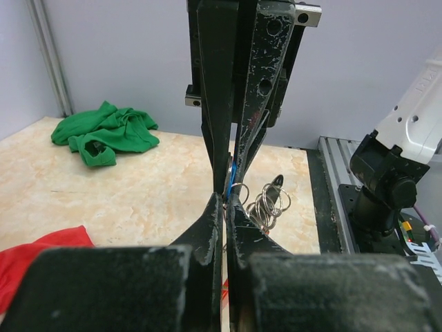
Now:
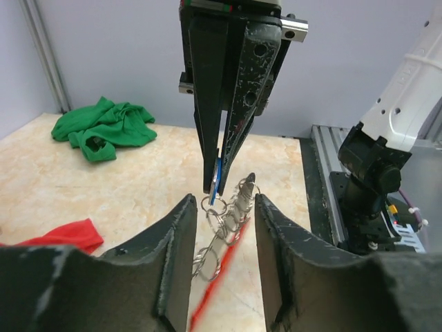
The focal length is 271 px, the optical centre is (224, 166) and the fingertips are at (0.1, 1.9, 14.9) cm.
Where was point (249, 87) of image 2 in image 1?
[263, 73]
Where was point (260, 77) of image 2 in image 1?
[275, 61]
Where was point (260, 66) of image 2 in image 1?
[274, 47]
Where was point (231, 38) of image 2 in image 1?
[241, 18]
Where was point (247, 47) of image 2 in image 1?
[260, 24]
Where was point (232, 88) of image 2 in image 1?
[244, 77]
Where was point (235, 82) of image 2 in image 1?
[247, 69]
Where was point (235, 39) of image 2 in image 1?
[245, 19]
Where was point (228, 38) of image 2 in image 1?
[239, 17]
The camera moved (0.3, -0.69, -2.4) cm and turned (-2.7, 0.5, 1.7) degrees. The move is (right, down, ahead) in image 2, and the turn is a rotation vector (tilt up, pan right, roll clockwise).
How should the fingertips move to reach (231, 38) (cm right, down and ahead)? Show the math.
Same point in image 1: (241, 18)
Lens distortion: small
With the camera's turn undone = (241, 18) rotated by (2.7, -0.5, -1.7) degrees = (234, 1)
Parallax in y = 1 − 38 = -37 px
Pixels from centre = 1 − 166 = -165 px
Depth = (focal length × move down − pixels from centre × move ahead) ÷ parallax = (271 × (-0.69) − (-165) × (-2.4)) ÷ (-37) = (-186.99 − 396) ÷ (-37) = -582.99 ÷ (-37) = 15.8 cm
Right of the camera = (x − centre x) × depth ÷ focal length = (231 − 224) × 15.8 ÷ 271 = 0.4 cm
Down from the camera = (y − centre y) × depth ÷ focal length = (38 − 166) × 15.8 ÷ 271 = -7.5 cm
From the fingertips = (right, down, depth) − fingertips = (0.4, -7.5, 15.8) − (0.1, 1.9, 14.9) = (0.3, -9.4, 0.9) cm
Between the fingers? no
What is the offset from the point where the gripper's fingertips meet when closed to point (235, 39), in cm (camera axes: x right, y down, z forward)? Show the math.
Same point in image 1: (245, 19)
Lens distortion: small
With the camera's turn undone = (245, 19) rotated by (2.7, -0.5, -1.7) degrees = (238, 2)
Parallax in y = 2 − 39 = -37 px
Pixels from centre = 2 − 166 = -164 px
Depth = (focal length × move down − pixels from centre × move ahead) ÷ parallax = (271 × (-0.69) − (-164) × (-2.4)) ÷ (-37) = (-186.99 − 393.6) ÷ (-37) = -580.59 ÷ (-37) = 15.7 cm
Right of the camera = (x − centre x) × depth ÷ focal length = (235 − 224) × 15.7 ÷ 271 = 0.6 cm
Down from the camera = (y − centre y) × depth ÷ focal length = (39 − 166) × 15.7 ÷ 271 = -7.4 cm
From the fingertips = (right, down, depth) − fingertips = (0.6, -7.4, 15.7) − (0.1, 1.9, 14.9) = (0.5, -9.3, 0.8) cm
Between the fingers? no
